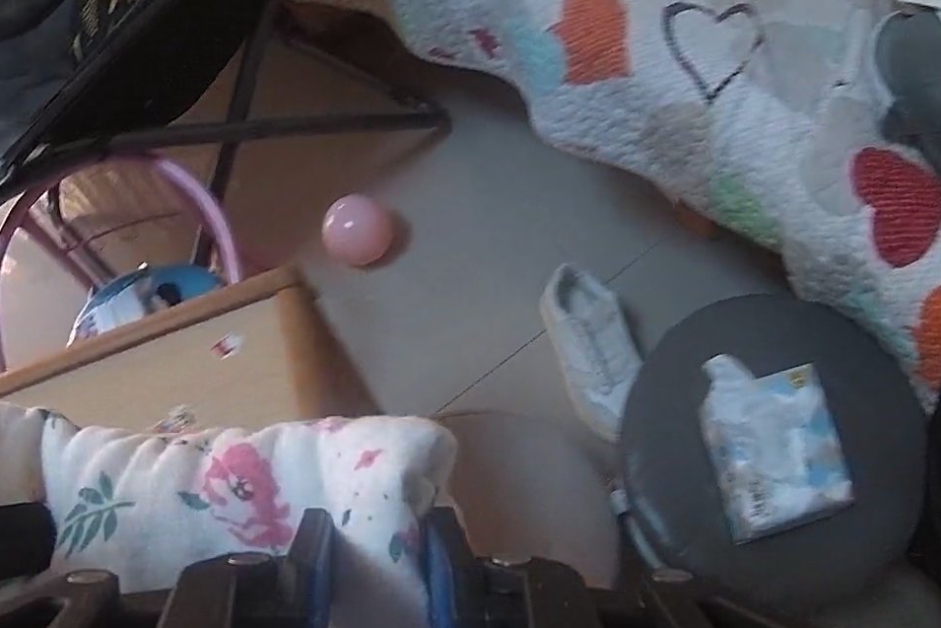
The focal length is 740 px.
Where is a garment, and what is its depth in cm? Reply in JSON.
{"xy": [232, 491], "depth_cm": 14.7}
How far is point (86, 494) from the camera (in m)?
0.158
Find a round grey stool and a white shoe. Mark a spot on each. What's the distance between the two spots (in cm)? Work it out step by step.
Round grey stool: pixel (775, 337), depth ≈ 60.8 cm
White shoe: pixel (588, 332), depth ≈ 86.7 cm
Difference in the image plane ≈ 11.3 cm
Depth difference = 86.7 - 60.8 = 25.9 cm
Straight-line distance = √(difference in the image plane² + depth difference²) = √(11.3² + 25.9²) = 28.3 cm
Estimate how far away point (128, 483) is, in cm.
15.5
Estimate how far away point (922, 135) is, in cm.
46.7
